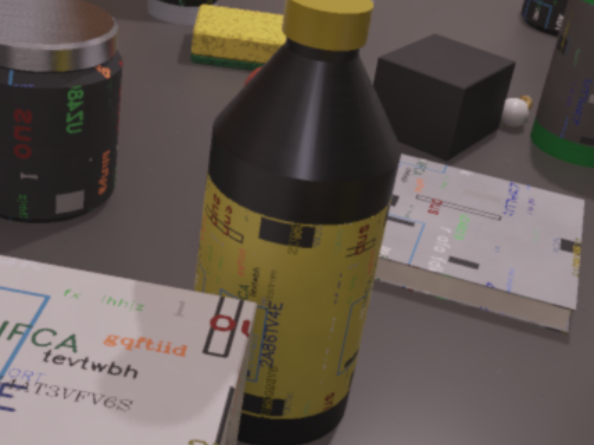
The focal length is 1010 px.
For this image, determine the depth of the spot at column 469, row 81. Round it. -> 64cm
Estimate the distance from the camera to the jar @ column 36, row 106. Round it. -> 48cm
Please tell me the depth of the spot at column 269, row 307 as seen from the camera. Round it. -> 36cm
